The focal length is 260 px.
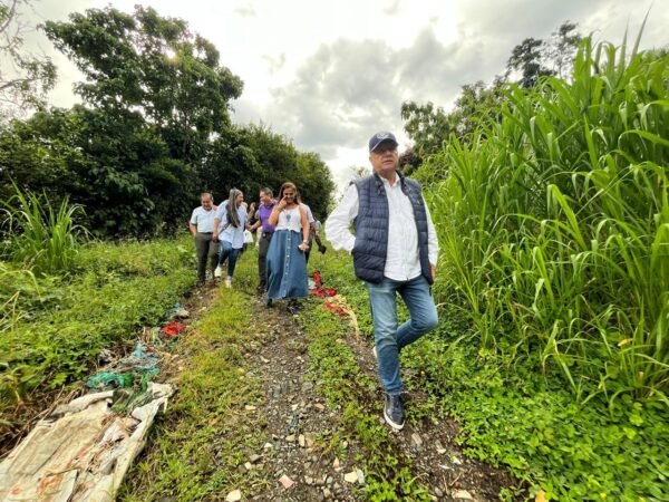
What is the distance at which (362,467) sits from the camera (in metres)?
1.59

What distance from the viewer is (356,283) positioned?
189 inches

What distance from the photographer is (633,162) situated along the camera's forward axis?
71.1 inches

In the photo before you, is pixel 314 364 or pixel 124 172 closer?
pixel 314 364

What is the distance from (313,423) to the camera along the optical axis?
1.96 meters

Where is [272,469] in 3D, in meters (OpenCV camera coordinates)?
(-0.39, 1.36, 1.61)

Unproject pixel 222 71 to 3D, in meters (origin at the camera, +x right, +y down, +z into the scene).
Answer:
(-5.35, -8.54, 12.27)

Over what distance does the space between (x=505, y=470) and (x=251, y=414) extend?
1760 millimetres

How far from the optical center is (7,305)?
2.75 meters

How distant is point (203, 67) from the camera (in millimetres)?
10609

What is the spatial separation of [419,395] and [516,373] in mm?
789

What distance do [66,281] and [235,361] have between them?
10.3 feet

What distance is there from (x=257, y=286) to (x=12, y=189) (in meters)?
4.78

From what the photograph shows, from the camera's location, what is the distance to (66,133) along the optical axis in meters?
6.61

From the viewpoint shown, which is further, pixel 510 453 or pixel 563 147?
pixel 563 147

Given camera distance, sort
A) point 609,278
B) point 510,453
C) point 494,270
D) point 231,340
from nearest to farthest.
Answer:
point 510,453, point 609,278, point 494,270, point 231,340

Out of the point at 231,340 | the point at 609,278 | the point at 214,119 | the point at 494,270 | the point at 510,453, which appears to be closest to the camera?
the point at 510,453

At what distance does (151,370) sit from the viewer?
7.80 feet

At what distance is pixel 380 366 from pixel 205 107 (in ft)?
44.1

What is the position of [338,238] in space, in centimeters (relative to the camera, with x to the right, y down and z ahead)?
(3, -10, 194)

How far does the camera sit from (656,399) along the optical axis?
5.27 ft

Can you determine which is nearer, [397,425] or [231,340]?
[397,425]

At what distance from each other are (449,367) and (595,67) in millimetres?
2828
